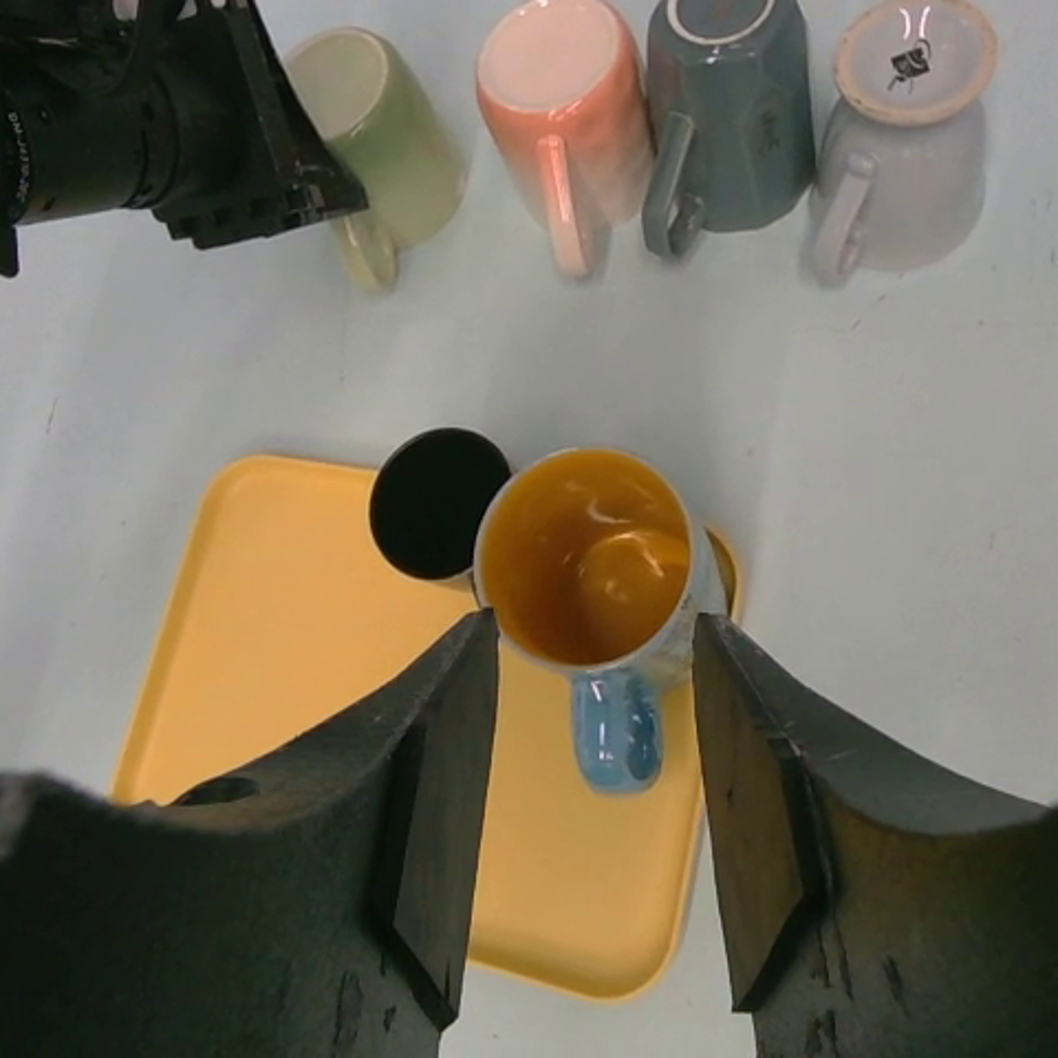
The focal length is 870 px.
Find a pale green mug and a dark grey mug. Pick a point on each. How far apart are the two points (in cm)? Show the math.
Pale green mug: pixel (362, 98), depth ≈ 43.3 cm
Dark grey mug: pixel (730, 71), depth ≈ 37.1 cm
Difference in the image plane ≈ 17.8 cm
Depth difference = 43.3 - 37.1 = 6.2 cm
Straight-line distance = √(difference in the image plane² + depth difference²) = √(17.8² + 6.2²) = 18.8 cm
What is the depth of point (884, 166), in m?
0.381
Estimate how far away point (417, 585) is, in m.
0.454
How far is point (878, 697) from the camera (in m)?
0.387
